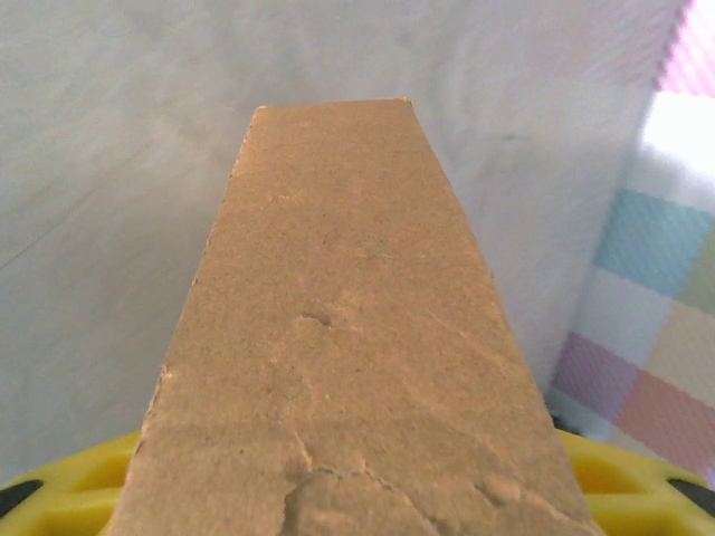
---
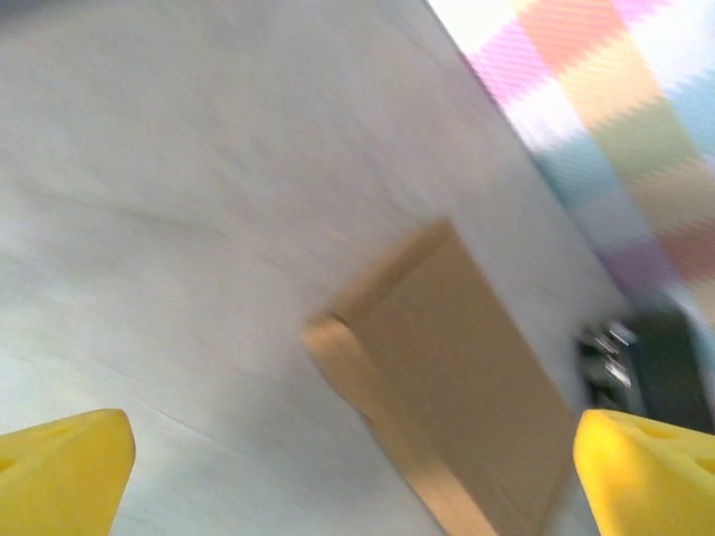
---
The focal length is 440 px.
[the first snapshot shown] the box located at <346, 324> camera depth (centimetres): 7.0
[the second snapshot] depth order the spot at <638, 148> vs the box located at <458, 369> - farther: spot at <638, 148>
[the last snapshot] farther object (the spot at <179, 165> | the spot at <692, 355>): spot at <692, 355>
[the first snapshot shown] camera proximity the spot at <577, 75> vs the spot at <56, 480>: spot at <56, 480>
